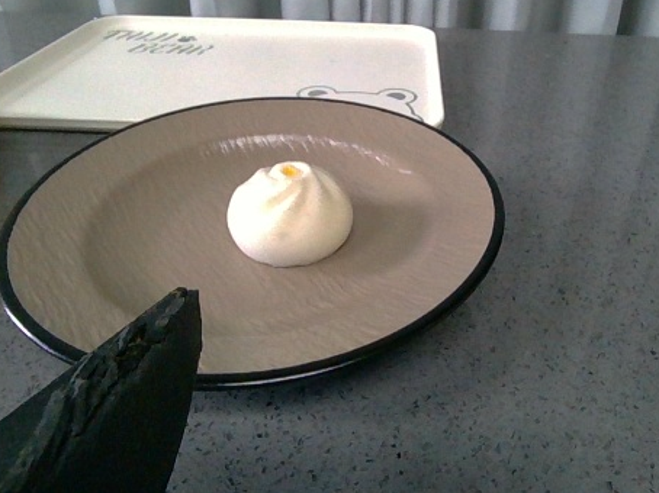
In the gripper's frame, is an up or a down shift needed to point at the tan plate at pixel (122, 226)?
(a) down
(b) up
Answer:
(a) down
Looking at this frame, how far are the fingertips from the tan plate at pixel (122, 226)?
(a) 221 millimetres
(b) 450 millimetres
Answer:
(a) 221 millimetres
